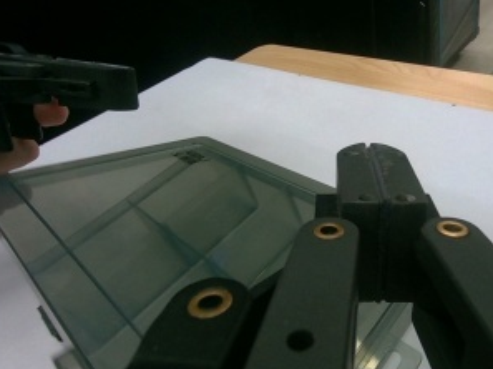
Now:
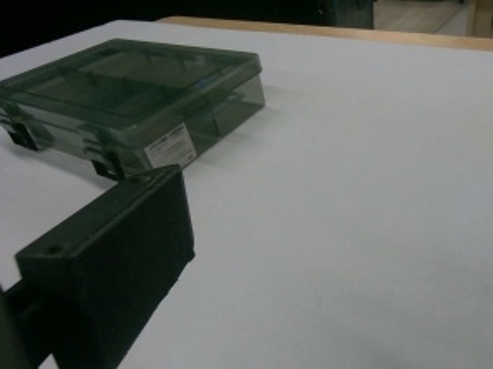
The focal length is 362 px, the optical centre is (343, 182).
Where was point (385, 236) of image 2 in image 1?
out of view
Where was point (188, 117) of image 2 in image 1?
out of view
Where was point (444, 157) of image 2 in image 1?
out of view
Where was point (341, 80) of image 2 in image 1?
out of view
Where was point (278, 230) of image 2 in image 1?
out of view
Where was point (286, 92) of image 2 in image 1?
hidden
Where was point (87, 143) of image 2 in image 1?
out of view
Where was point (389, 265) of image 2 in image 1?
out of view
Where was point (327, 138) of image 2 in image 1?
out of view
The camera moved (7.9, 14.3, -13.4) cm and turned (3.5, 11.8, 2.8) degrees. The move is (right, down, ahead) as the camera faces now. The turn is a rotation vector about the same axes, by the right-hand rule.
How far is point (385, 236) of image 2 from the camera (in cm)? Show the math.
In image 1: out of view, so can't triangulate
Depth by eye ~ 19.6 cm
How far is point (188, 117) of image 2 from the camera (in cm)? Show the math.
In image 1: out of view, so can't triangulate
Depth by eye ~ 25.4 cm
